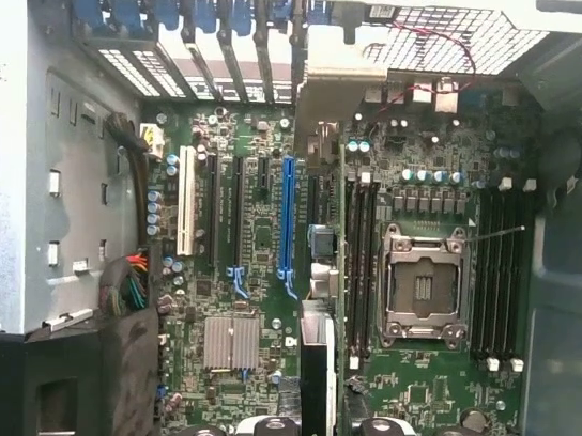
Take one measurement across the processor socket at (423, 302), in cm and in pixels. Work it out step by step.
Physical span: about 8.4 cm
Edge pixels: (423, 237), (423, 338)
Apparent span = 338 - 237 = 101 px
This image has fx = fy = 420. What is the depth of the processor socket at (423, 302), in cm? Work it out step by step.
Depth = focal length * physical span / apparent span = 420 * 8.4 / 101 = 34.9 cm
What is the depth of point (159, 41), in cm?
23.5
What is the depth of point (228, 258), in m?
0.347
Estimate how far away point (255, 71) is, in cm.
27.4
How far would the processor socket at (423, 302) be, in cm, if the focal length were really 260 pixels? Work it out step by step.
Depth = focal length * physical span / apparent span = 260 * 8.4 / 101 = 21.6 cm
